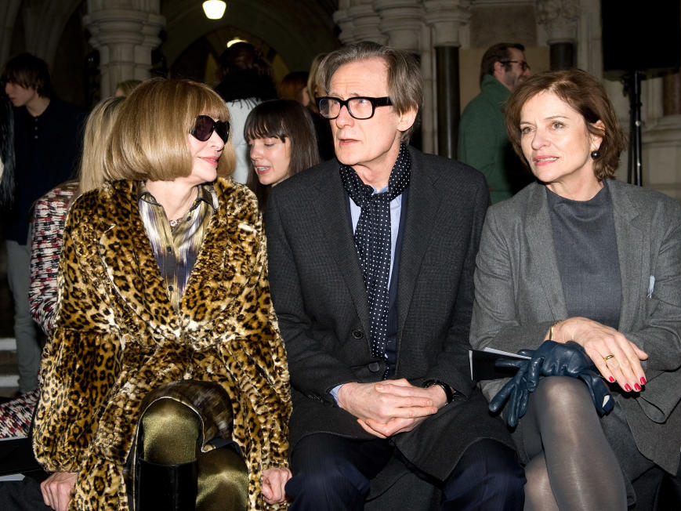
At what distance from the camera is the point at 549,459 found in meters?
2.36

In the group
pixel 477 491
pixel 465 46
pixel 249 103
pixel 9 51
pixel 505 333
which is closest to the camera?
pixel 477 491

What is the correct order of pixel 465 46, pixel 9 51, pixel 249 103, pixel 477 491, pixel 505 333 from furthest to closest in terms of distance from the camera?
pixel 9 51 → pixel 465 46 → pixel 249 103 → pixel 505 333 → pixel 477 491

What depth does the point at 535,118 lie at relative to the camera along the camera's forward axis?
292cm

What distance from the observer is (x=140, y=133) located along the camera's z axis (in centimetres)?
275

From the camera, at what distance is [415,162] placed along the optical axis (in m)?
3.11

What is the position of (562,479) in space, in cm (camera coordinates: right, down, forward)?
(63, 63, 230)

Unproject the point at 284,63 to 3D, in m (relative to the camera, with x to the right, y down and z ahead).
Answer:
(-1.50, -5.13, 21.71)

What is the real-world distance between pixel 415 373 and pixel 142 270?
3.29ft

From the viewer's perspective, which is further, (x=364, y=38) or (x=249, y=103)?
(x=364, y=38)

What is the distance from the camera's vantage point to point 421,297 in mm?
2889

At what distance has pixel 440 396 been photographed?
2.72 metres

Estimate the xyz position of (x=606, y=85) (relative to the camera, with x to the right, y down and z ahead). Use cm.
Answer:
(250, -159, 761)

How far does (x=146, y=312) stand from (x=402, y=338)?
34.9 inches

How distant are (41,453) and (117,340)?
16.2 inches

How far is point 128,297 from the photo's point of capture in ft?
8.50

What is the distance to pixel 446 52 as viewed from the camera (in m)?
8.49

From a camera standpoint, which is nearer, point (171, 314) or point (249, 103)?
point (171, 314)

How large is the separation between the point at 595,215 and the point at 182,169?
4.86ft

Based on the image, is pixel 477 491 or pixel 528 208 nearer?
pixel 477 491

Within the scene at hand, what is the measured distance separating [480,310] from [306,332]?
64 cm

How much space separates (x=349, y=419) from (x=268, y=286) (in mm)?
539

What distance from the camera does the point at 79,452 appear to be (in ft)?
8.37
